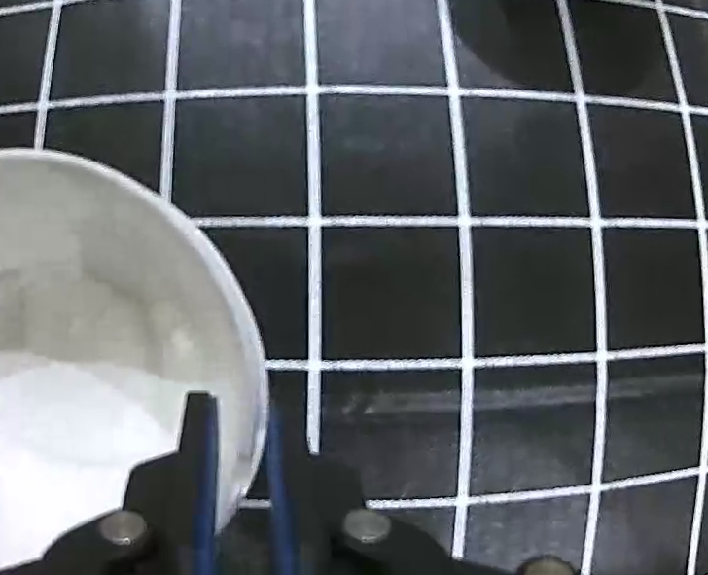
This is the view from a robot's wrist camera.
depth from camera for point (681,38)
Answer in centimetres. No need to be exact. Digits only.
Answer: 22
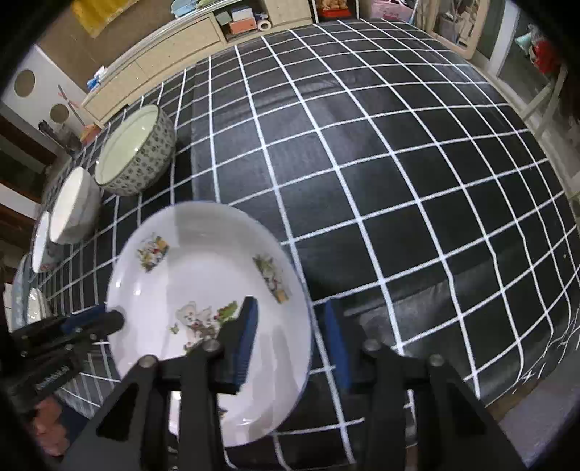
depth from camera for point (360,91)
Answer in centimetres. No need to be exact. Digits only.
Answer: 19
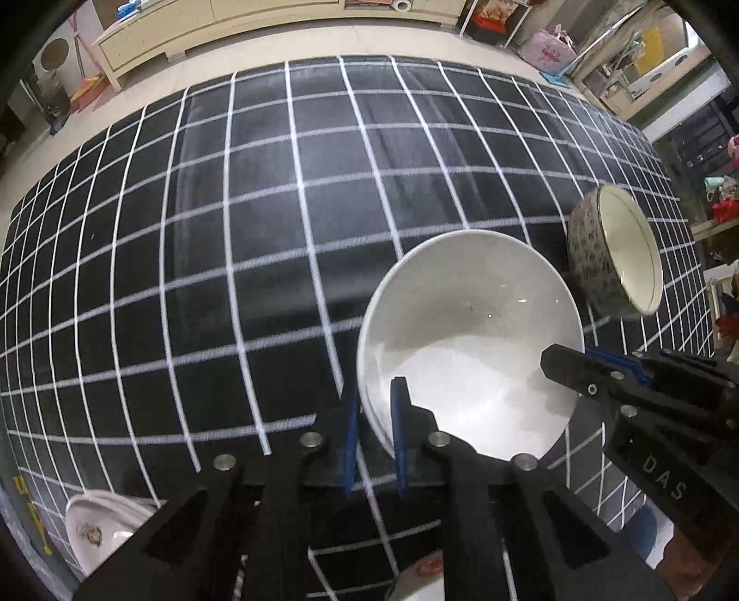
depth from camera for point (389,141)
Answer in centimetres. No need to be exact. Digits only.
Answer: 19
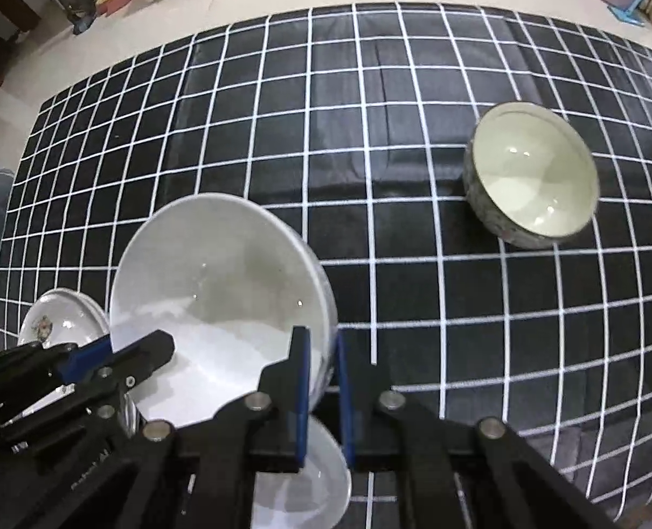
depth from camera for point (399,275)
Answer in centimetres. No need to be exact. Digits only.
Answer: 25
